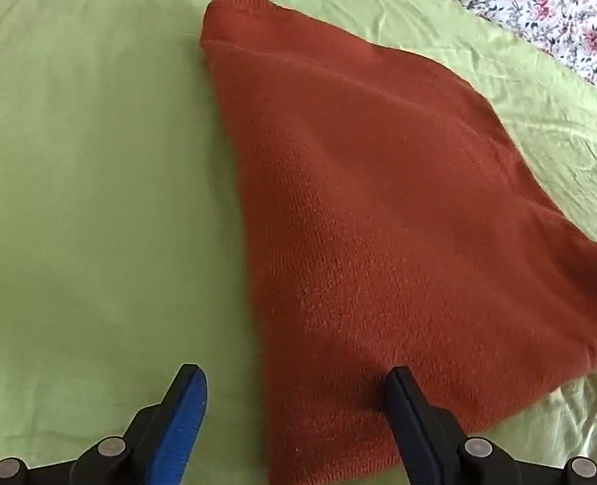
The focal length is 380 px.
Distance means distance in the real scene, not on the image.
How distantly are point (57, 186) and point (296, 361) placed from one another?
0.143 m

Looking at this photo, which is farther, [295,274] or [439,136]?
[439,136]

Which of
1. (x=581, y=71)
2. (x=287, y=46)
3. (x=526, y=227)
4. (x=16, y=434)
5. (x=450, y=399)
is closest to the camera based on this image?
(x=16, y=434)

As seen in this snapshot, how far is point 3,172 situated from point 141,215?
87mm

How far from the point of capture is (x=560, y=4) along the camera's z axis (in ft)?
1.562

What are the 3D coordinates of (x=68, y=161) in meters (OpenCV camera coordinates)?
(-0.120, -0.045, 0.172)

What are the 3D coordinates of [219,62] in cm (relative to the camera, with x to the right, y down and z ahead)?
(-4.8, -11.1, 21.2)

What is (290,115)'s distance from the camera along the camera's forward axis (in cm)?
17.7

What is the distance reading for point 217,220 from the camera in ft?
0.586

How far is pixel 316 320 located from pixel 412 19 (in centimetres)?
46.8

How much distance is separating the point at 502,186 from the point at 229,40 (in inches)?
7.98

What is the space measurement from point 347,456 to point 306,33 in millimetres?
274

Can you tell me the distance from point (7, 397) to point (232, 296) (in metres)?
0.103

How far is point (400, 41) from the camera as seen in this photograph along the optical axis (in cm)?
39.8

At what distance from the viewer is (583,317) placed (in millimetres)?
185

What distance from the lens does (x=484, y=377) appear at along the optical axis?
14.1 cm

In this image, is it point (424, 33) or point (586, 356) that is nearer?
point (586, 356)

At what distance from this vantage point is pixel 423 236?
16.2 centimetres

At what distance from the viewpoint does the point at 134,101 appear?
8.44 inches

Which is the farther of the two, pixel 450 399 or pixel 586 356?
pixel 586 356

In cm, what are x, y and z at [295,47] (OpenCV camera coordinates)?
(-0.2, -13.7, 24.2)

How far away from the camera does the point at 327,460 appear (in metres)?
0.115

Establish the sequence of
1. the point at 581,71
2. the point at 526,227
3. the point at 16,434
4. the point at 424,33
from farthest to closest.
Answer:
the point at 581,71 > the point at 424,33 > the point at 526,227 > the point at 16,434
